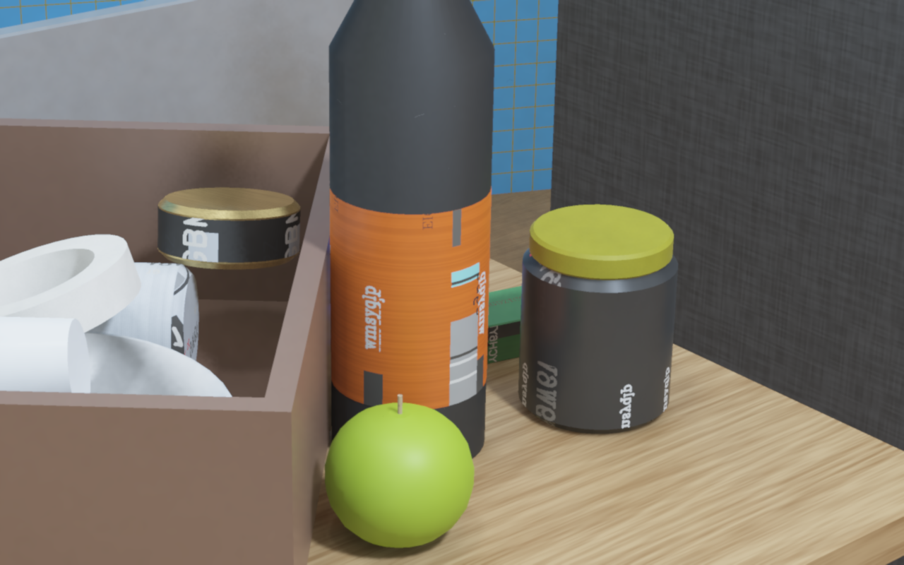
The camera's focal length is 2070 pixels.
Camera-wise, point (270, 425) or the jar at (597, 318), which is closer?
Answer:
point (270, 425)
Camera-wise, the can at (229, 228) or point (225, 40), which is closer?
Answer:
the can at (229, 228)
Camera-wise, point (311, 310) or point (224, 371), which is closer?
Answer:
point (311, 310)
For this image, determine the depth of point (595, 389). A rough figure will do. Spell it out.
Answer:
forty-six inches
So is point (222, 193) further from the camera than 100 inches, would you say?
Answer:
nope
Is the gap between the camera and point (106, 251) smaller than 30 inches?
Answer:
nope
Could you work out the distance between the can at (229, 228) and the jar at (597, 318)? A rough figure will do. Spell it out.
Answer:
nine inches
